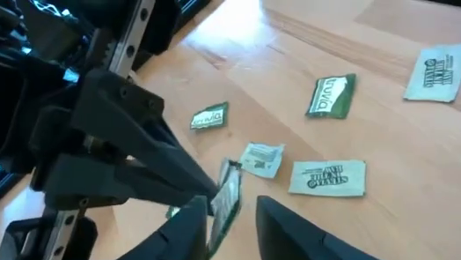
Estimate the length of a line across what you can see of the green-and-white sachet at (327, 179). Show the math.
Actual size ≈ 3.2 cm
Endpoints: (327, 161), (327, 196)
Apparent size = 196 − 161 = 35 px
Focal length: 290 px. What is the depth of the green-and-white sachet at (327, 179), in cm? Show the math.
Depth = focal length × actual size / apparent size = 290 × 3.2 / 35 = 26.5 cm
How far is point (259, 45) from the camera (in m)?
0.40
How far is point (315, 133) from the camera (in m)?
0.28
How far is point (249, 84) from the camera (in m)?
0.37
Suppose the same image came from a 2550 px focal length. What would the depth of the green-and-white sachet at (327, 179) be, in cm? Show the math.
Depth = focal length × actual size / apparent size = 2550 × 3.2 / 35 = 233.1 cm
